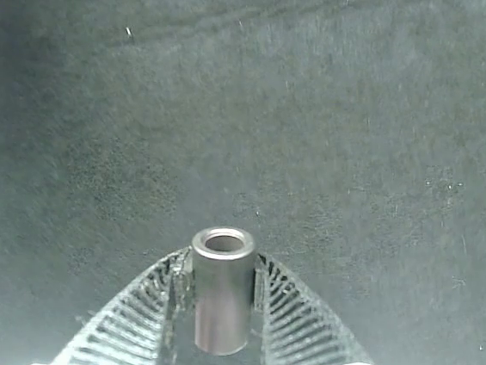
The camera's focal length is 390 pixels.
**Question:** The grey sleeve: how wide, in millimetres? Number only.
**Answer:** 19

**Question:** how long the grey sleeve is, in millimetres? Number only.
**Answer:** 43

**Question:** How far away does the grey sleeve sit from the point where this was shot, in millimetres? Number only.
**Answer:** 121

